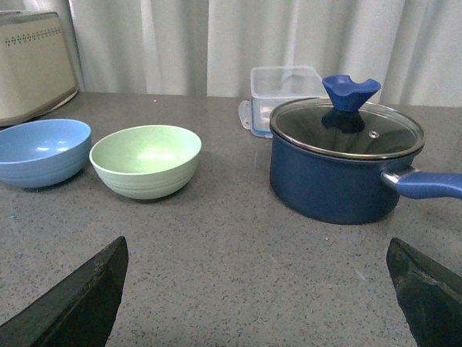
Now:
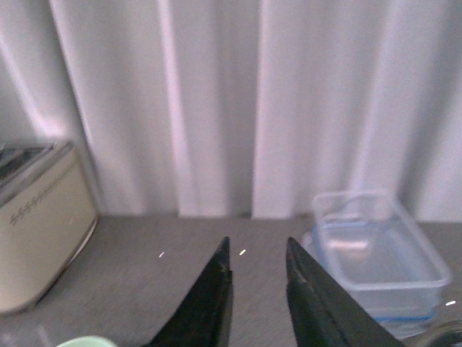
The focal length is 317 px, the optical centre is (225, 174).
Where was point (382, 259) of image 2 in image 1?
hidden
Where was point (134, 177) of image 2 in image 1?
[109, 53]
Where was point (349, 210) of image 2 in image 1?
[283, 89]
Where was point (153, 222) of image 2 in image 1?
[123, 96]
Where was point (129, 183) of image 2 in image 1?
[105, 58]
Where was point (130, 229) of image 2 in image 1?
[103, 98]
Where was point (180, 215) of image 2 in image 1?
[146, 93]
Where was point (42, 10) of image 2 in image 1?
out of view
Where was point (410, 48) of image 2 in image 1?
out of view
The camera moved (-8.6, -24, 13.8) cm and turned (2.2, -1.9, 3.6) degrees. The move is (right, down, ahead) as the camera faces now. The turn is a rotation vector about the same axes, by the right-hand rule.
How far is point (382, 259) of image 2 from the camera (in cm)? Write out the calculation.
Same point in image 1: hidden, so can't triangulate
Estimated depth ≈ 49.5 cm
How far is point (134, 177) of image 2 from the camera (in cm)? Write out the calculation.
Same point in image 1: (109, 53)
Lens distortion: small
Without the rotation = (109, 53) rotated by (-2.2, 1.9, -3.6) degrees = (115, 75)
Disparity in y = 75 − 177 = -102 px
Pixels from centre = 75 − 174 = -99 px
Depth = (focal length × move down − pixels from centre × move ahead) / disparity = (317 × (-24) − (-99) × 13.8) / (-102) = (-7608 − (-1366.2)) / (-102) = -6241.8 / (-102) = 61.2 cm
